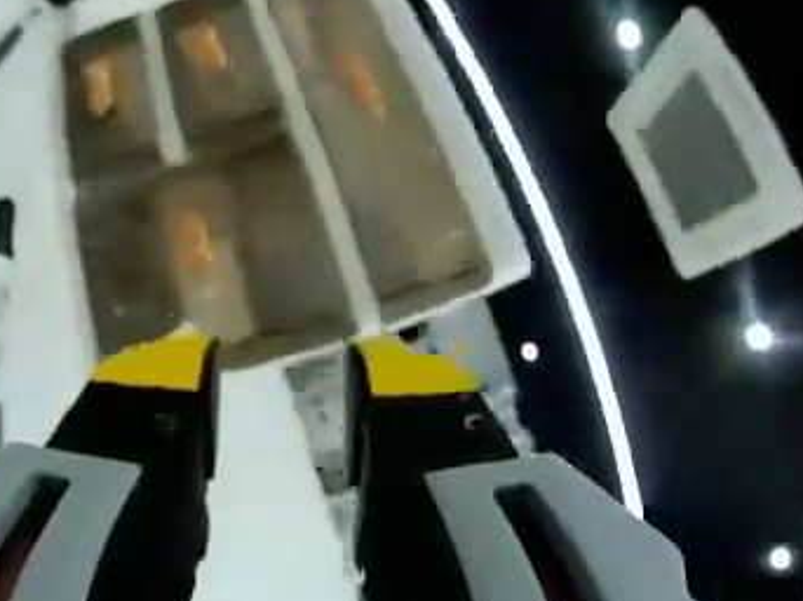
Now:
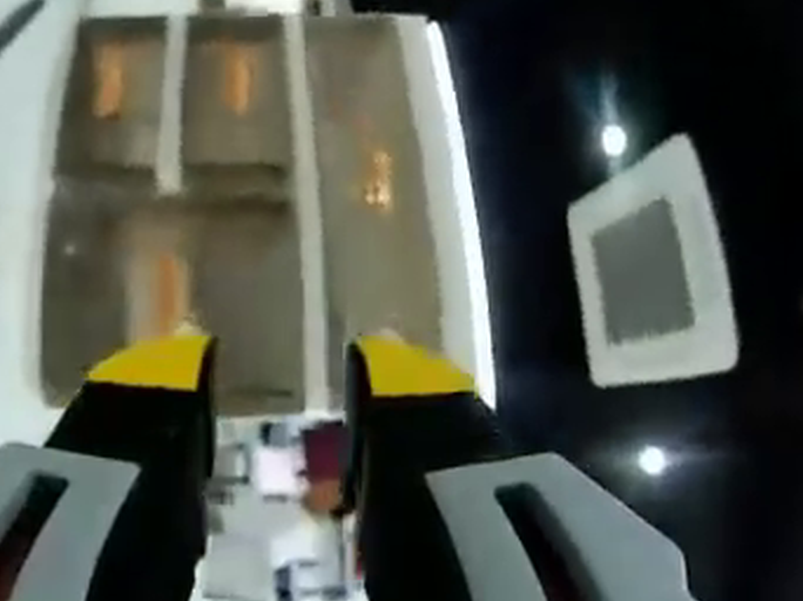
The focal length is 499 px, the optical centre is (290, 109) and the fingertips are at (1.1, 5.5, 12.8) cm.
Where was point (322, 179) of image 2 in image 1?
[314, 109]
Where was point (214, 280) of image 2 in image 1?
[239, 231]
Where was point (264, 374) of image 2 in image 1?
[313, 302]
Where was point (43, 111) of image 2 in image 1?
[47, 126]
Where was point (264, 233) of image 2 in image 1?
[273, 175]
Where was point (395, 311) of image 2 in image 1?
[424, 213]
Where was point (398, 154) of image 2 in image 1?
[382, 71]
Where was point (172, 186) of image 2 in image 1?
[177, 157]
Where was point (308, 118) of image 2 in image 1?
[285, 57]
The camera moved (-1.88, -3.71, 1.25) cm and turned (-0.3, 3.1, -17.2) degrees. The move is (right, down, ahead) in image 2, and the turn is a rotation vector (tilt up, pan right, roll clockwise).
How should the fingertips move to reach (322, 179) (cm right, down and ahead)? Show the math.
Same point in image 1: (314, 109)
Lens distortion: small
Without the rotation = (314, 109) rotated by (0.3, -3.1, 17.2) degrees = (287, 109)
Parallax in y = 109 - 179 = -70 px
Pixels from centre = 109 - 109 = 0 px
Depth = (focal length * move down - pixels from centre * move ahead) / parallax = (499 * (-3.71) - 0 * 1.25) / (-70) = (-1851.29 - 0) / (-70) = -1851.29 / (-70) = 26.4 cm
Right of the camera = (x - centre x) * depth / focal length = (322 - 290) * 26.4 / 499 = 1.7 cm
Down from the camera = (y - centre y) * depth / focal length = (179 - 109) * 26.4 / 499 = 3.7 cm
Offset = (right, down, depth) - fingertips = (1.7, 3.7, 26.4) - (1.1, 5.5, 12.8) = (0.6, -1.8, 13.6) cm
If I closed now, would that point be between the fingertips? no
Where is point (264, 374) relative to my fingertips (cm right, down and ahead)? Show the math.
Same point in image 1: (313, 302)
Lens distortion: too large to triangulate
Depth by eye: about 21.0 cm
Right of the camera: about -1.2 cm
Down from the camera: about 12.4 cm
Offset = (right, down, depth) - fingertips = (-1.2, 12.4, 21.0) - (1.1, 5.5, 12.8) = (-2.3, 6.9, 8.2) cm
If I closed now, would that point be between the fingertips? no
